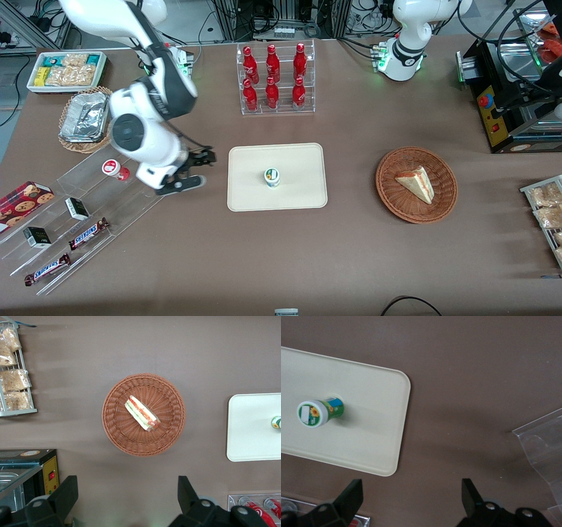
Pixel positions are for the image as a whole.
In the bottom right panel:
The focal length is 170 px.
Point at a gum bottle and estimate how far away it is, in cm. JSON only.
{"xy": [319, 413], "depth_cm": 32.7}
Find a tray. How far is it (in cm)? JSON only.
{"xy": [373, 447], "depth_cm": 42.6}
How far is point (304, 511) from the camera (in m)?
0.50
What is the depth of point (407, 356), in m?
0.36
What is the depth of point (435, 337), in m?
0.35
